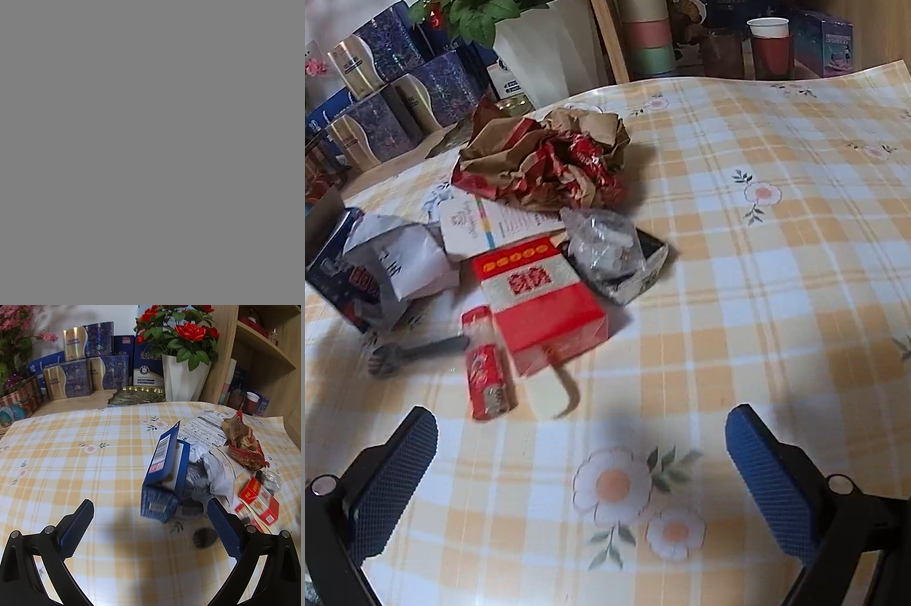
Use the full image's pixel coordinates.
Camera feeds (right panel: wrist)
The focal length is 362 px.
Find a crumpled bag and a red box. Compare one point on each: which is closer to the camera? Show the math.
Crumpled bag: pixel (547, 159), depth ≈ 23.6 cm
Red box: pixel (540, 299), depth ≈ 20.4 cm
Compare the depths: 20.4 < 23.6
Closer: red box
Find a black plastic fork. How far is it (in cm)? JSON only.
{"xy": [415, 354], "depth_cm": 24.4}
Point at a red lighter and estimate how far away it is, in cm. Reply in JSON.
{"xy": [484, 368], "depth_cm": 21.1}
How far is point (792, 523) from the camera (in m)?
0.062
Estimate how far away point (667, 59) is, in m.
0.421
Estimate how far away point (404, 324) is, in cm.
27.4
